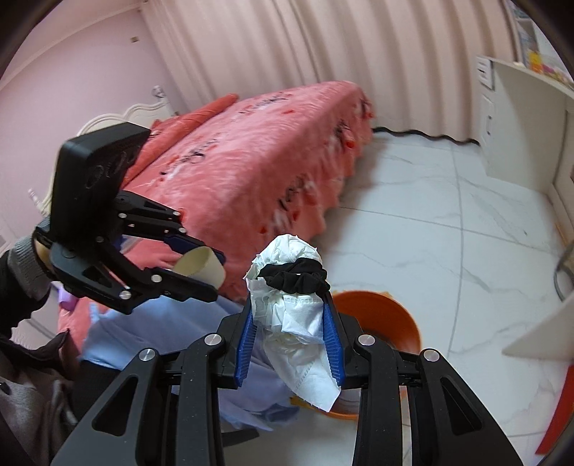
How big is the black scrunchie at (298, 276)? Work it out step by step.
True span: about 3.7 cm
Edges: (259, 270), (326, 280)
Apparent span = sqrt((326 - 259)^2 + (280 - 270)^2) = 68 px
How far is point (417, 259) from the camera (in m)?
0.748
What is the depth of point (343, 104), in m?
0.881
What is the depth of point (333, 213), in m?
1.049
